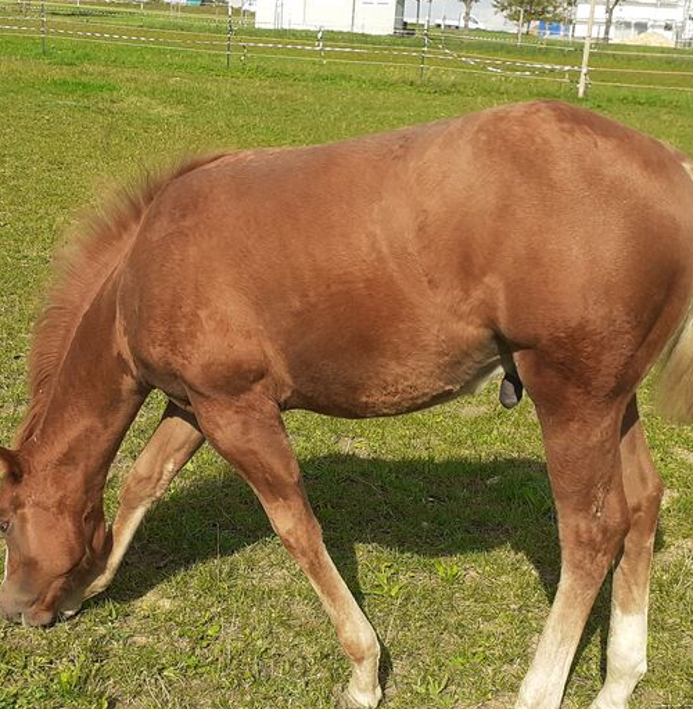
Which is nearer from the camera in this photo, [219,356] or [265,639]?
[219,356]

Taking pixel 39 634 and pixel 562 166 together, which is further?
pixel 39 634

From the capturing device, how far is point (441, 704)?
10.1 ft

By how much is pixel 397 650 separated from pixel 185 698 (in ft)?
2.79

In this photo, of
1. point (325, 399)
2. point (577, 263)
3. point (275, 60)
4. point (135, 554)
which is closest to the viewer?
point (577, 263)

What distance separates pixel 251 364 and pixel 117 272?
0.70 metres

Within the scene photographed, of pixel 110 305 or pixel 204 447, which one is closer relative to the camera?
pixel 110 305

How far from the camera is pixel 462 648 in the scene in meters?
3.37

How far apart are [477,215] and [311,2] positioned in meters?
56.3

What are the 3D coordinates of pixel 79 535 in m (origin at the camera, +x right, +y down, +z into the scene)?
(-1.00, 0.68, 3.21)

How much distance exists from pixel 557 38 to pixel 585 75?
1576 inches

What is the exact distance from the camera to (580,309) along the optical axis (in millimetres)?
2411

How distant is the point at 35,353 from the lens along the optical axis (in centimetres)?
328

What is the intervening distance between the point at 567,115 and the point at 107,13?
54705 mm

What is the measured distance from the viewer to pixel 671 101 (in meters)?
21.4

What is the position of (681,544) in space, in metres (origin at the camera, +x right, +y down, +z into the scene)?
(1.64, 0.93, 4.12)

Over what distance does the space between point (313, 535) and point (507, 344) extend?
944mm

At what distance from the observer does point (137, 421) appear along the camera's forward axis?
200 inches

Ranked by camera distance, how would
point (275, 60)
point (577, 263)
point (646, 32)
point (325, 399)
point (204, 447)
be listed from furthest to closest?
point (646, 32) > point (275, 60) > point (204, 447) > point (325, 399) > point (577, 263)

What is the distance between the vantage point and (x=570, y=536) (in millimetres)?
2683

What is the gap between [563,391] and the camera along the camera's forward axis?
8.34 ft

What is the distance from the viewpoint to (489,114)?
8.62 feet

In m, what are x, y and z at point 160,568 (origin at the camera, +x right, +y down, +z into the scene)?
(-0.84, 0.97, 3.83)
